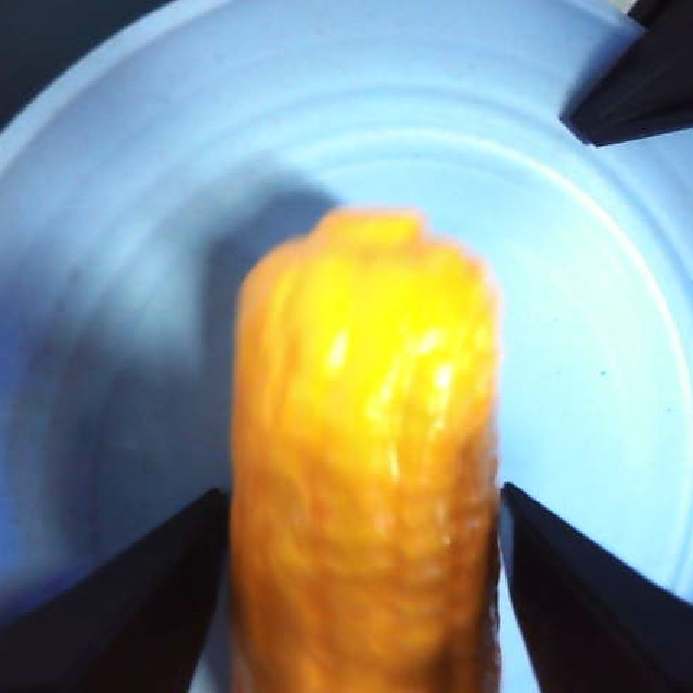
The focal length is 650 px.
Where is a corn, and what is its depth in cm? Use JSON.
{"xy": [361, 478], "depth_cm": 10.2}
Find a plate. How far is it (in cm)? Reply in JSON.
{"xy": [643, 363], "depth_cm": 17.5}
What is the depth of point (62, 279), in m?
0.123
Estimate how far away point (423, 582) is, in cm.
10.5
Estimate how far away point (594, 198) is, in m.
0.170
